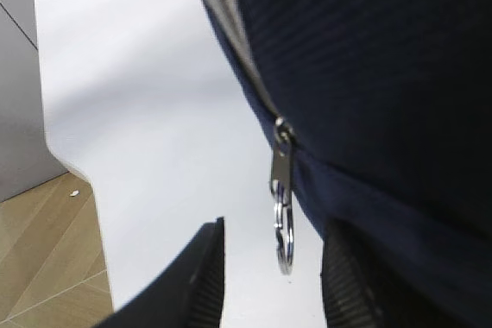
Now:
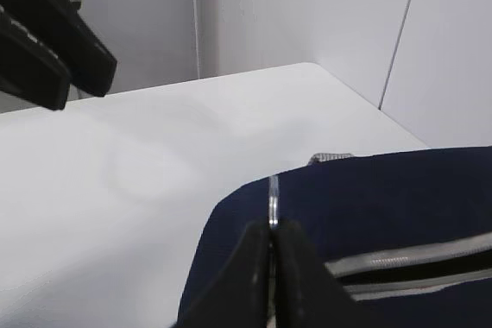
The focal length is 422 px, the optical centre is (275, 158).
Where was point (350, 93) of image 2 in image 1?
out of view
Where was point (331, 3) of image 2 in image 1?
out of view
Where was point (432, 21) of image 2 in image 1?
out of view
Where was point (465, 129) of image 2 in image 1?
out of view
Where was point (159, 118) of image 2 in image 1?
out of view
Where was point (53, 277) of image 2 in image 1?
[142, 39]
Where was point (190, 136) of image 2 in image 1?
out of view
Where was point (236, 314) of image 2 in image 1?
on the gripper
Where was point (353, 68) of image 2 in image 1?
out of view
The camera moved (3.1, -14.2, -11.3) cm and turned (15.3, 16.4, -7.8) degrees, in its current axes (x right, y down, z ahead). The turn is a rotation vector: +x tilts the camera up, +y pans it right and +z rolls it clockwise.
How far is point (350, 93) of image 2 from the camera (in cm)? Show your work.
Match in image 1: out of view, so can't triangulate
Depth ≈ 77.5 cm
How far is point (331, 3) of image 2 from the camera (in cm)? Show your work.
Match in image 1: out of view, so can't triangulate
Depth ≈ 80.0 cm
